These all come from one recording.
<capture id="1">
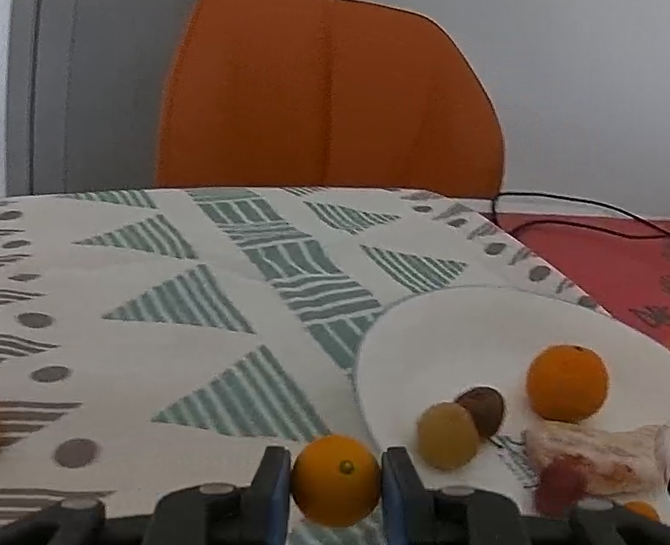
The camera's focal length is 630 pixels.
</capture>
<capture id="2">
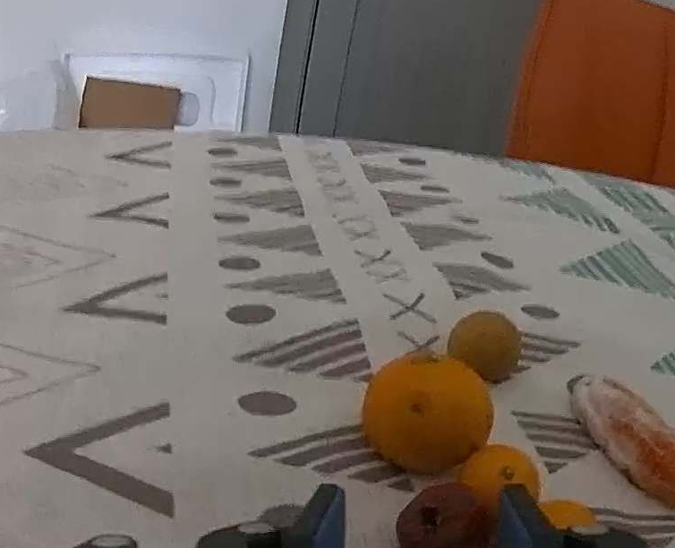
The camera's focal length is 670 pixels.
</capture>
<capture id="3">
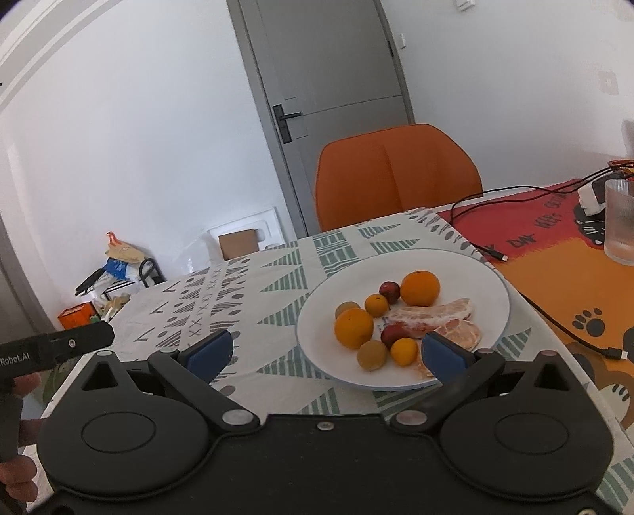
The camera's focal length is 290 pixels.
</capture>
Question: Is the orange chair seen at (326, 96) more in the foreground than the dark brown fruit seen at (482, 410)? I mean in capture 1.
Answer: no

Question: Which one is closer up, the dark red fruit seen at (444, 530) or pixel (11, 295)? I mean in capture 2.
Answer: Of the two, the dark red fruit seen at (444, 530) and pixel (11, 295), the one nearest the camera is the dark red fruit seen at (444, 530).

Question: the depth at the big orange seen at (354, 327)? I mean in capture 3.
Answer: The photo places the big orange seen at (354, 327) at a depth of 26.9 cm.

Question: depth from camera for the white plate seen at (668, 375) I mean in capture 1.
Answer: The depth of the white plate seen at (668, 375) is 30.7 cm.

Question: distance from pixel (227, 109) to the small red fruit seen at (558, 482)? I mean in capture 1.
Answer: A string stretched from pixel (227, 109) to the small red fruit seen at (558, 482) would measure 56.4 cm.

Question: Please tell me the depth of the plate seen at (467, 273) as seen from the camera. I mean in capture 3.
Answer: The camera sees the plate seen at (467, 273) at a depth of 29.2 cm.

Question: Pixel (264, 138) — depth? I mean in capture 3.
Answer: Measured from the camera, pixel (264, 138) is 158.8 cm away.

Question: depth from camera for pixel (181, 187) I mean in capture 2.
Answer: The camera's distance to pixel (181, 187) comes out to 35.7 cm.

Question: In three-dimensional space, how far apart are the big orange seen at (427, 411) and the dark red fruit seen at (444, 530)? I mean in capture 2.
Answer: distance from the big orange seen at (427, 411) to the dark red fruit seen at (444, 530) is roughly 3.6 cm

